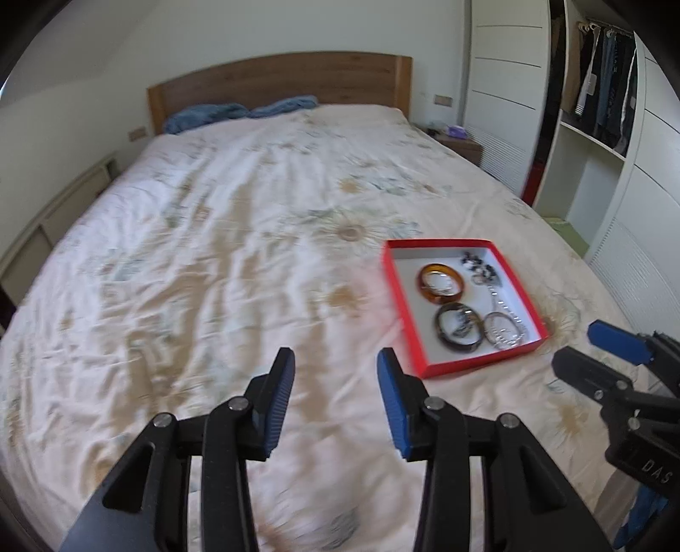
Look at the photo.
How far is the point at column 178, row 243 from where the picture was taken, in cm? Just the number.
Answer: 45.8
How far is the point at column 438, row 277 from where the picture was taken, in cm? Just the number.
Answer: 38.6
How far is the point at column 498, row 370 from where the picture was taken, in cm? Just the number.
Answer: 26.9
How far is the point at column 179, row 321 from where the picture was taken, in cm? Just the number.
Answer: 32.4
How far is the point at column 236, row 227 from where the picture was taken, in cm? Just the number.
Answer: 47.2
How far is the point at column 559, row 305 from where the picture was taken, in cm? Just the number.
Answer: 33.1
